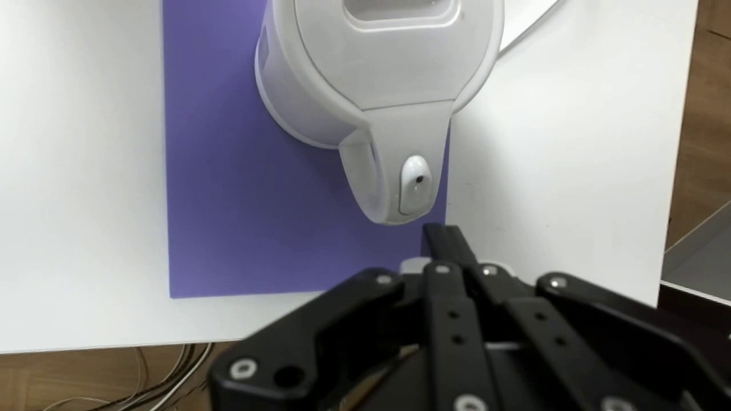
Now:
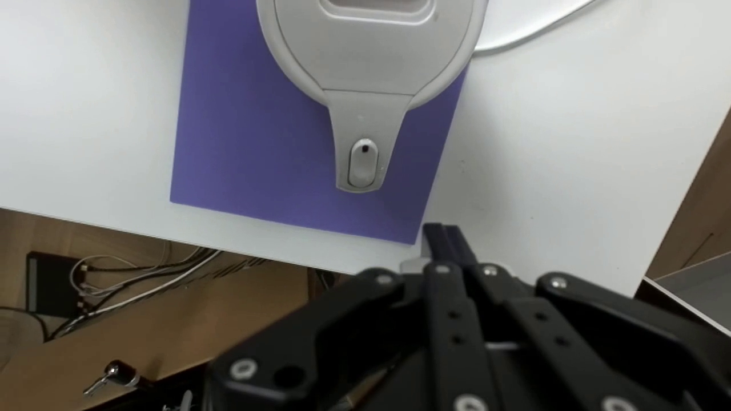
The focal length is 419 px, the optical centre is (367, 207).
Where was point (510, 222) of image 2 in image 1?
[528, 235]
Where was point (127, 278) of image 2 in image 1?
out of view
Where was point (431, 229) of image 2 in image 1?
on the gripper
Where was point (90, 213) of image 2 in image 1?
[75, 336]
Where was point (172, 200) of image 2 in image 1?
[173, 295]
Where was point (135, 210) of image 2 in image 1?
[130, 319]
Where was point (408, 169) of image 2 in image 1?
hidden
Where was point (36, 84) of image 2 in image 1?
out of view
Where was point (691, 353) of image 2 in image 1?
on the gripper
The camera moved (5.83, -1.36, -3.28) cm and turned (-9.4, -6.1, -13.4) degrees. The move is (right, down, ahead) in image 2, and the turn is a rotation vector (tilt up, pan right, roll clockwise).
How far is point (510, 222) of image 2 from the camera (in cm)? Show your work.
In image 1: (528, 235)
Lens distortion: small
Corrected for the turn = (528, 235) rotated by (9.4, 6.1, 13.4) degrees = (577, 210)
Parallax in x = 577 - 510 = 67 px
Pixels from centre = 577 - 367 = 210 px
Depth = (focal length * move right - pixels from centre * move ahead) / parallax = (419 * 5.83 - 210 * (-3.28)) / 67 = (2442.77 - (-688.8)) / 67 = 3131.57 / 67 = 46.7 cm
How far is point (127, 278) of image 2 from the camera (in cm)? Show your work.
In image 1: out of view, so can't triangulate
Depth by eye: about 120.9 cm
